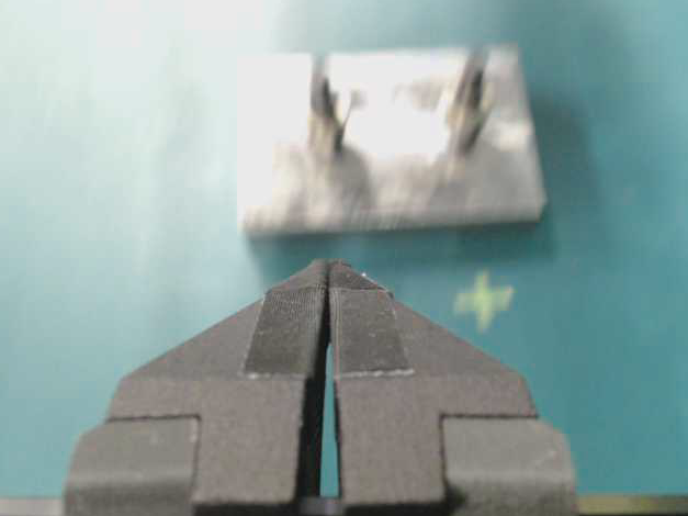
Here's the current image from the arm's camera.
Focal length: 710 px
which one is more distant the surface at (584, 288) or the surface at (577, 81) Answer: the surface at (577, 81)
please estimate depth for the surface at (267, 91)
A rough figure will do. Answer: around 378mm
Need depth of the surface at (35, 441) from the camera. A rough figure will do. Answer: around 328mm
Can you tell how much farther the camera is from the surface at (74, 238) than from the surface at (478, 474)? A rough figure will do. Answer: around 294mm
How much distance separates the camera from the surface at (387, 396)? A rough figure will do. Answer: around 86mm
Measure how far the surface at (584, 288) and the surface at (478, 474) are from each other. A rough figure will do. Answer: around 292mm
